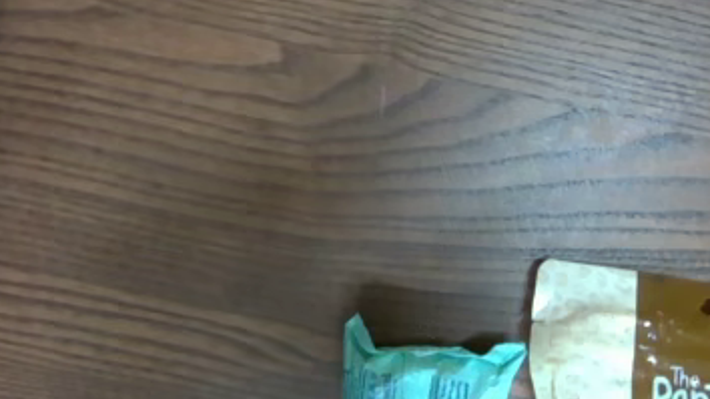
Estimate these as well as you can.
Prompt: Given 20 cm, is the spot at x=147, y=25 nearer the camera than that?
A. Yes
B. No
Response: B

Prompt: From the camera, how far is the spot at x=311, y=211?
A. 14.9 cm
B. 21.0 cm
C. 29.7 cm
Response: C

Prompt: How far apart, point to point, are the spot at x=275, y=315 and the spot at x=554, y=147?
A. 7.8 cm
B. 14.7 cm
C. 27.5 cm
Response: B

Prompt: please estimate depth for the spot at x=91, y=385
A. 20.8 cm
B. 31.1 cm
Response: B

